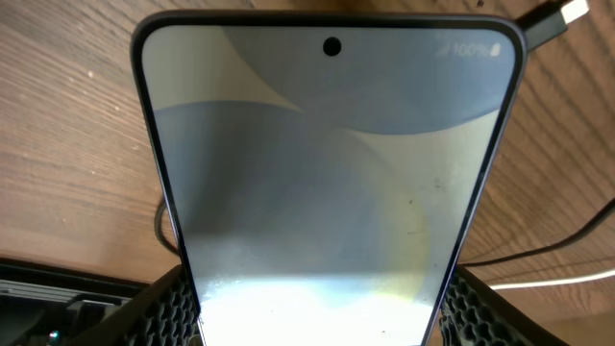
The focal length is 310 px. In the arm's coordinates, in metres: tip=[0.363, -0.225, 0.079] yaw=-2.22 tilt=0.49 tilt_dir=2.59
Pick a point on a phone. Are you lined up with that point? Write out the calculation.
Phone: at (325, 115)
Spot straight below the gripper: (305, 283)
Gap right in the picture ≈ 0.005 m
Gap up in the picture ≈ 0.051 m
Picture right, in the arm's axes = (cos(yaw), sin(yaw)) = (cos(-2.22), sin(-2.22)) = (-0.605, -0.797)
Picture up, in the arm's axes = (-sin(yaw), cos(yaw)) = (0.797, -0.605)
Move = gap right × picture right + gap up × picture up = 0.005 × (-0.605, -0.797) + 0.051 × (0.797, -0.605) = (0.038, -0.035) m
New position = tip + move = (0.363, -0.225) + (0.038, -0.035) = (0.401, -0.260) m
Distance to move = √(0.038² + (-0.035)²) = 0.052 m
Lined up (within 0.02 m)? 0.052 ≥ 0.02, so no
